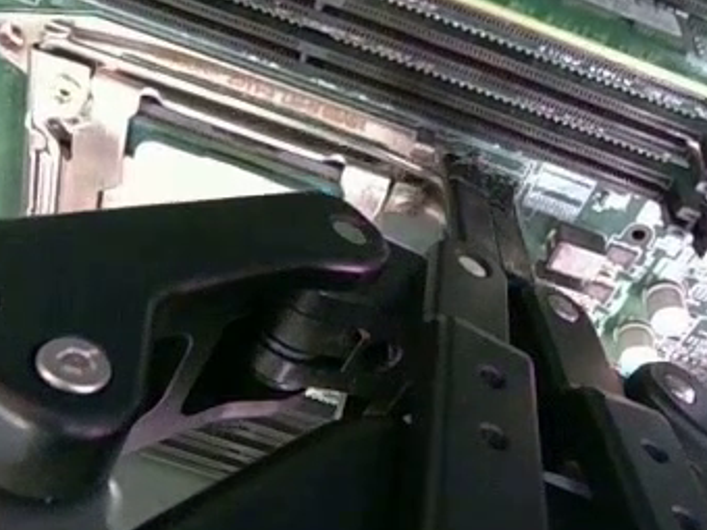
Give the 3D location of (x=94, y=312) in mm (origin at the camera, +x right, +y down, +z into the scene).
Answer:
(-25, 5, 82)

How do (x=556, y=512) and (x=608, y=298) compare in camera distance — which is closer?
(x=556, y=512)

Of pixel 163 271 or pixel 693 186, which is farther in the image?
pixel 693 186

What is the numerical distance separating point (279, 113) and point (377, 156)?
2.0 cm

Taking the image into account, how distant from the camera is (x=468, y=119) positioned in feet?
0.49

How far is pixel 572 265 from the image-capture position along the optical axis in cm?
16.0

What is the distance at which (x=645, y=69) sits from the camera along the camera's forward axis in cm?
10.5

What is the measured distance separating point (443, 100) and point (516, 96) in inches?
0.51

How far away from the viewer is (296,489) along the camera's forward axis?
7.8 cm

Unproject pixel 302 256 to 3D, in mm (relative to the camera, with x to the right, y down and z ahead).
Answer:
(-6, -1, 105)

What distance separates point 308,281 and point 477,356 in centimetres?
2.4

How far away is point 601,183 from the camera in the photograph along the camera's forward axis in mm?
155

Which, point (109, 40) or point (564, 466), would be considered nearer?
point (564, 466)

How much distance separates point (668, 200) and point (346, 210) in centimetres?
6.3

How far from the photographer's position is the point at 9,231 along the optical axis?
0.285ft

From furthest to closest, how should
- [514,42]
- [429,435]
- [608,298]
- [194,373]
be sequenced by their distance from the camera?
[608,298] > [514,42] > [194,373] > [429,435]

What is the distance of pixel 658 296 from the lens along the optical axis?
16.5 cm

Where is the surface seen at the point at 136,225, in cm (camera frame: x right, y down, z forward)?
(-2.5, -0.5, 9.7)

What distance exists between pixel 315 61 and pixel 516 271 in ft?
0.17

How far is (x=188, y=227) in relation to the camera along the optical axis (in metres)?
0.10

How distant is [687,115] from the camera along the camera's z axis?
143 millimetres

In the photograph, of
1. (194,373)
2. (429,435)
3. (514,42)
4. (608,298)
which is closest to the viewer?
(429,435)

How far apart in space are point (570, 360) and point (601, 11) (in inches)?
1.92
